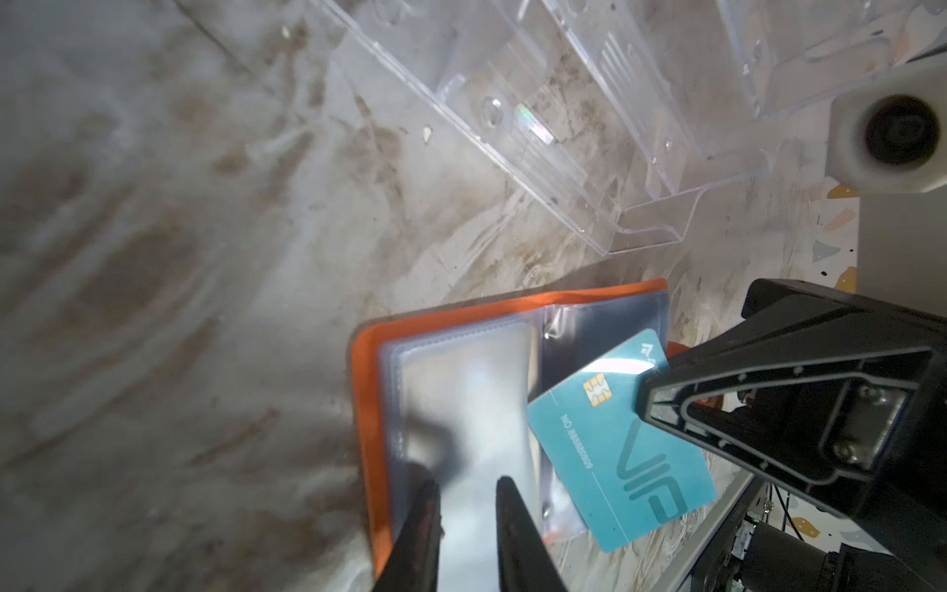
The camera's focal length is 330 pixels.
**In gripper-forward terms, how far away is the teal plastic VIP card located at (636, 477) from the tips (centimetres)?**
Roughly 3.1 cm.

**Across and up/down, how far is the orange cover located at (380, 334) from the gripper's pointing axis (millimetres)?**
To center the orange cover located at (380, 334) on the tool axis, the gripper moves 23 mm to the left and 41 mm up.

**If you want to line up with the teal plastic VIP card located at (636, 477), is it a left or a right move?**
From what I can see, right.

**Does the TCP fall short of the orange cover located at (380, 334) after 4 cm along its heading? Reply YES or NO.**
NO.

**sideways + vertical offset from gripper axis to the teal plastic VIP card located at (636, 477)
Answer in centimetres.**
Go 7.1 cm to the right and 3.0 cm down.

